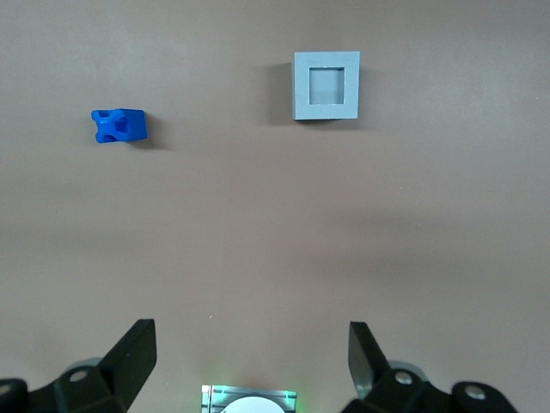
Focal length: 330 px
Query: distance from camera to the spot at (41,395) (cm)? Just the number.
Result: 10
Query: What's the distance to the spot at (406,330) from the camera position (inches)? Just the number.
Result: 26
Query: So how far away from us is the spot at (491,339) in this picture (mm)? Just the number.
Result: 666
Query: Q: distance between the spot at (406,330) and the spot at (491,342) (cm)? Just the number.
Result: 18
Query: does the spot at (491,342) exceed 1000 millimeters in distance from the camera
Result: nope
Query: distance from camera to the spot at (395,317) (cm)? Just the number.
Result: 65
